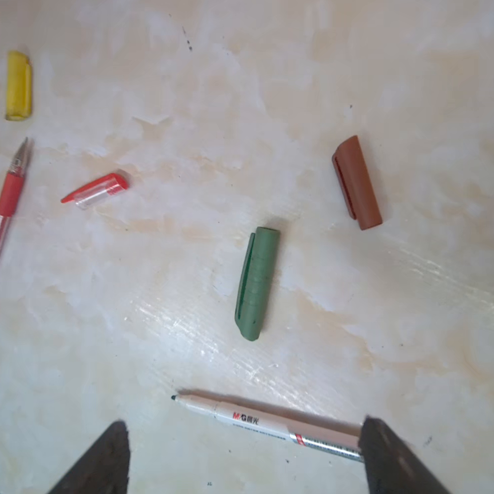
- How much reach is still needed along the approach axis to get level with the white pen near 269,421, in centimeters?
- 6.5 cm along the approach axis.
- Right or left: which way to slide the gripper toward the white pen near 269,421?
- Should be right.
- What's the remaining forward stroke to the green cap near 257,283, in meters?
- The green cap near 257,283: 0.091 m.
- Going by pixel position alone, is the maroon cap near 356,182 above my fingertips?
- Yes.
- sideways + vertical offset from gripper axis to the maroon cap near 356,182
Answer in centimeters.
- Move the gripper 5.5 cm to the right and 4.3 cm up.
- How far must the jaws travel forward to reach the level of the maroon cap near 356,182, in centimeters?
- About 10.0 cm along the axis.
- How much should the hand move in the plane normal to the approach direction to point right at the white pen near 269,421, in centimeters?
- Aligning the claw with the white pen near 269,421 in the end effector's frame takes 1.4 cm to the right and 7.5 cm down.
